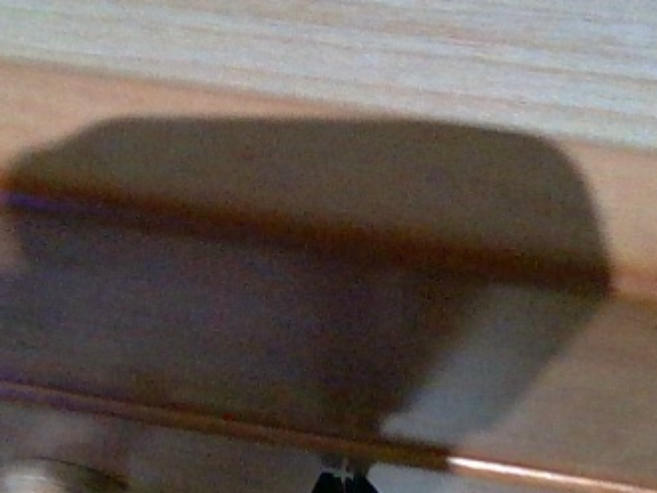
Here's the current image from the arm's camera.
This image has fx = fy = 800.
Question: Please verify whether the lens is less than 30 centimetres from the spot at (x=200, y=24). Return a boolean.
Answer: true

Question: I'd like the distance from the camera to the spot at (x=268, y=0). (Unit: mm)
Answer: 223 millimetres

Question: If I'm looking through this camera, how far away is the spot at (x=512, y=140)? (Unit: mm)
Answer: 66 millimetres

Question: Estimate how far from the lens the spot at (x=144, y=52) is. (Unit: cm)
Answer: 21.0 centimetres

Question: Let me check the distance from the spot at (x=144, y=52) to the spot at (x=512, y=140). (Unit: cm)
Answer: 16.3 centimetres

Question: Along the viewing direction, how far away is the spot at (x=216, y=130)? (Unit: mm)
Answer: 64 millimetres

